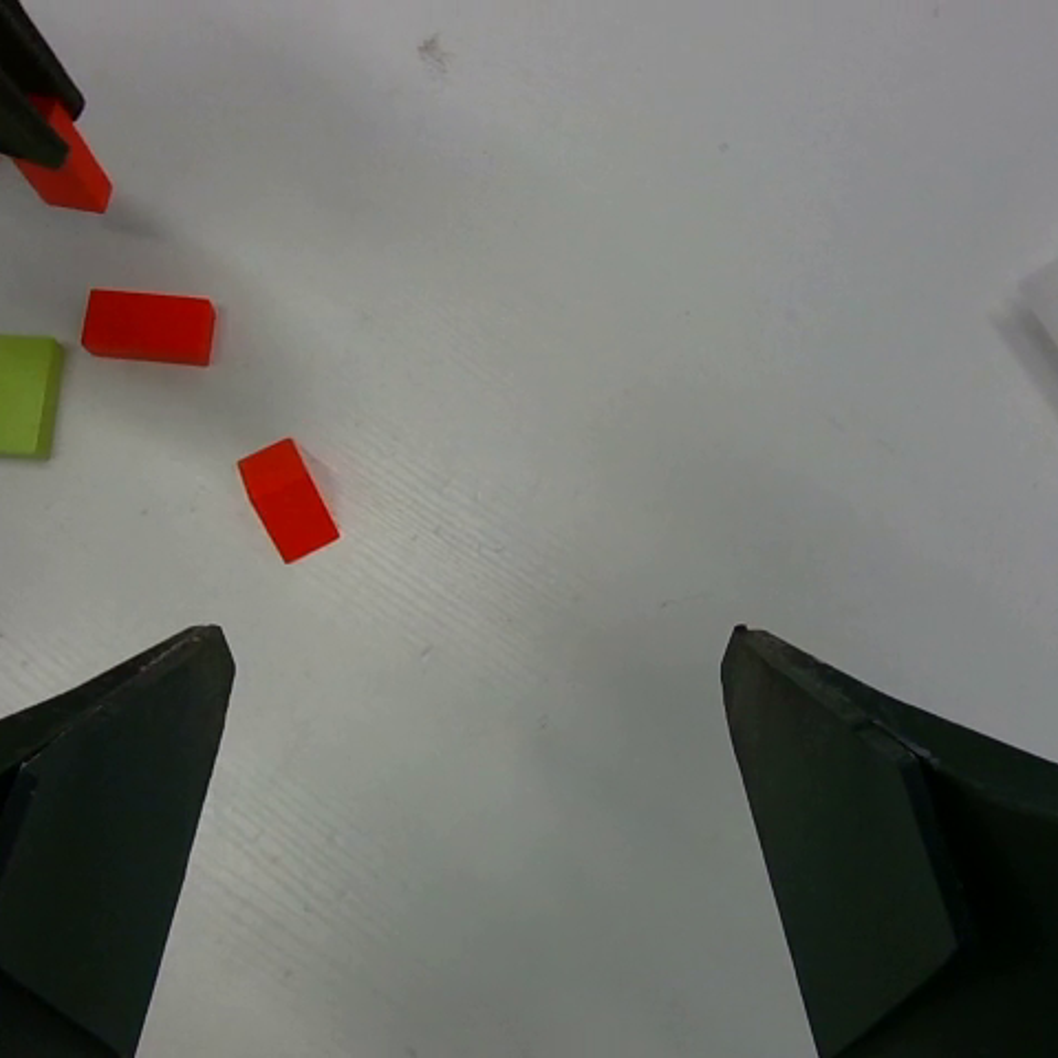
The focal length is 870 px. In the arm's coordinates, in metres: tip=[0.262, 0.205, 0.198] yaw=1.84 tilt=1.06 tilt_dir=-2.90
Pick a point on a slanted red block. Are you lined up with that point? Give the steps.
Slanted red block: pixel (78, 186)
Where the gripper would land, going straight down: (454, 678)
Error right in the picture ≈ -0.144 m
Error up in the picture ≈ 0.182 m
Picture right, in the arm's axes = (cos(yaw), sin(yaw)) = (cos(1.84), sin(1.84)) = (-0.266, 0.964)
Picture up, in the arm's axes = (-sin(yaw), cos(yaw)) = (-0.964, -0.266)
Move = error right × picture right + error up × picture up = -0.144 × (-0.266, 0.964) + 0.182 × (-0.964, -0.266) = (-0.137, -0.187) m
New position = tip + move = (0.262, 0.205) + (-0.137, -0.187) = (0.125, 0.018) m
Distance to move = √((-0.137)² + (-0.187)²) = 0.232 m
Lined up (within 0.02 m)? 0.232 ≥ 0.02, so no
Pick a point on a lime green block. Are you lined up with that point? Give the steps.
Lime green block: pixel (16, 406)
Where the gripper would land, going straight down: (454, 678)
Error right in the picture ≈ -0.176 m
Error up in the picture ≈ 0.107 m
Picture right, in the arm's axes = (cos(yaw), sin(yaw)) = (cos(1.84), sin(1.84)) = (-0.266, 0.964)
Picture up, in the arm's axes = (-sin(yaw), cos(yaw)) = (-0.964, -0.266)
Move = error right × picture right + error up × picture up = -0.176 × (-0.266, 0.964) + 0.107 × (-0.964, -0.266) = (-0.056, -0.198) m
New position = tip + move = (0.262, 0.205) + (-0.056, -0.198) = (0.206, 0.007) m
Distance to move = √((-0.056)² + (-0.198)²) = 0.206 m
Lined up (within 0.02 m)? 0.206 ≥ 0.02, so no
